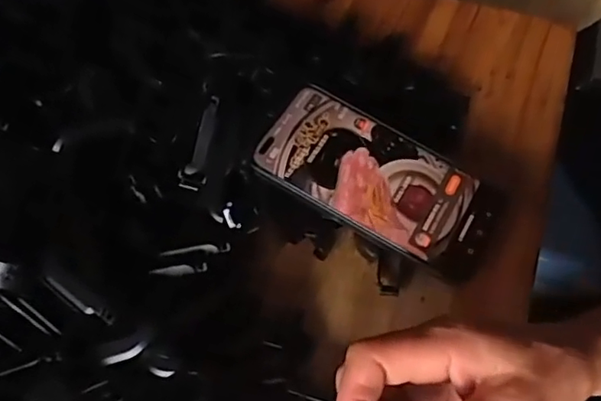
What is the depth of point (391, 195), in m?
0.367
